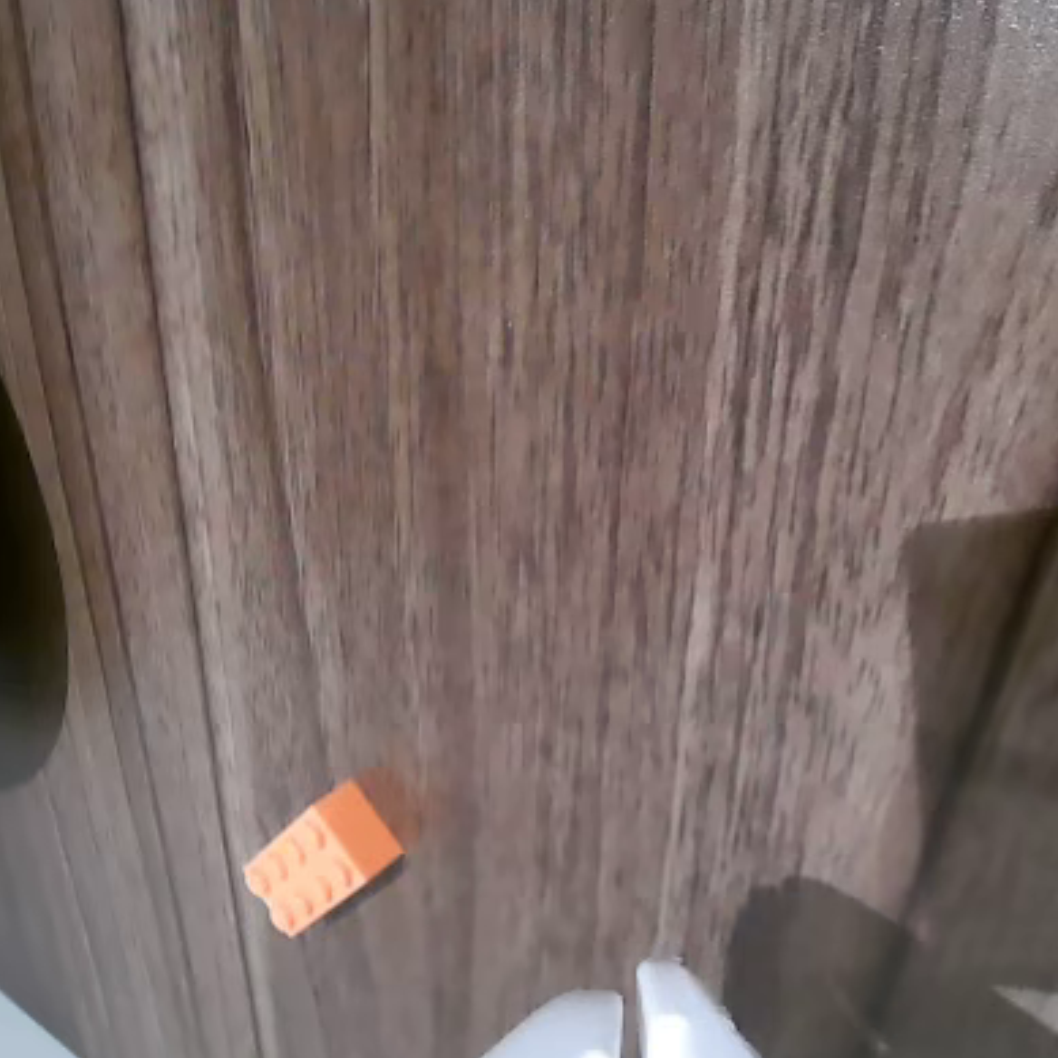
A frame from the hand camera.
Determine whether the block is narrower than 0.7 centimetres. Return a boolean.
Answer:
false
what is distance of the block to the camera
Answer:
17.1 centimetres
